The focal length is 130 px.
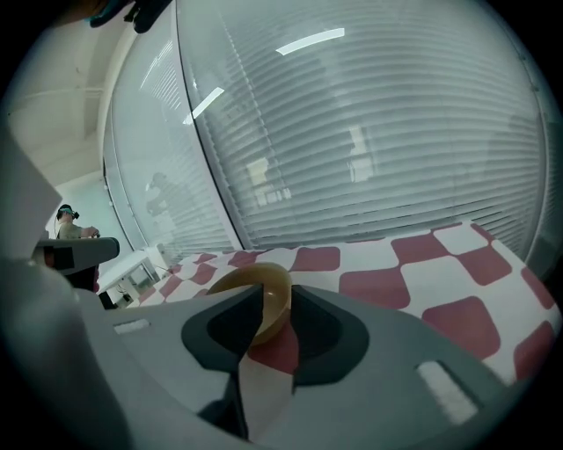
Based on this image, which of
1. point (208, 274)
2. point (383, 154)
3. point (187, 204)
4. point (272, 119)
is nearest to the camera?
point (383, 154)

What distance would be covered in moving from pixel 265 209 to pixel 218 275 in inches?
7.01

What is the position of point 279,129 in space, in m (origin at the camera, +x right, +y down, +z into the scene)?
(-0.004, -0.172, 0.218)

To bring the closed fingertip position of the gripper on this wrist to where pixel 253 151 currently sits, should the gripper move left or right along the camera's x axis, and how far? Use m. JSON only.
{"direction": "left", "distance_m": 0.050}

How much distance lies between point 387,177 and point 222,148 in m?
0.345

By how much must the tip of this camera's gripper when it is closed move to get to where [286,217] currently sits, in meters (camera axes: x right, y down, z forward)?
(0.017, -0.063, 0.183)

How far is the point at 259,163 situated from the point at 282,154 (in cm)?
5.3

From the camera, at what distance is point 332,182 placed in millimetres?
228

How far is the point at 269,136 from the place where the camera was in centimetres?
23.0

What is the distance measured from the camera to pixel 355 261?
177mm

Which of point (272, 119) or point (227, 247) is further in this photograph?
point (227, 247)

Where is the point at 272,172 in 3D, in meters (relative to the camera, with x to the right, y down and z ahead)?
(-0.019, -0.099, 0.259)

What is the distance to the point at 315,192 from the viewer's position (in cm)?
24.6

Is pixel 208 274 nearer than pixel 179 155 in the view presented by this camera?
Yes

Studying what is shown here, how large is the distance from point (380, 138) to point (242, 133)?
10.23 inches

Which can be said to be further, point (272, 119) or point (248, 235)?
point (248, 235)

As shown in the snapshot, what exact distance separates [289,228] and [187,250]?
0.498m

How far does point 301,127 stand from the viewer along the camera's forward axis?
0.674ft

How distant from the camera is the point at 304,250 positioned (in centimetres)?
24.5

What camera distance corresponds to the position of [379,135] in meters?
0.167

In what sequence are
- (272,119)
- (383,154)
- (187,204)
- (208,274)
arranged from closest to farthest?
(383,154) < (272,119) < (208,274) < (187,204)

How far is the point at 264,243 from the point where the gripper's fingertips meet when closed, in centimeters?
23.4

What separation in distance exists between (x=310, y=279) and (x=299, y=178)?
177mm

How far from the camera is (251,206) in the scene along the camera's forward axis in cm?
30.9

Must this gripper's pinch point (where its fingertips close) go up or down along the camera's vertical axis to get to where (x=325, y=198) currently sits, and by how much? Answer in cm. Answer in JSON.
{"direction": "up", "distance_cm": 9.8}

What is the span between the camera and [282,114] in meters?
0.204

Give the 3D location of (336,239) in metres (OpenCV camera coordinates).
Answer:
(0.114, 0.037, 0.265)
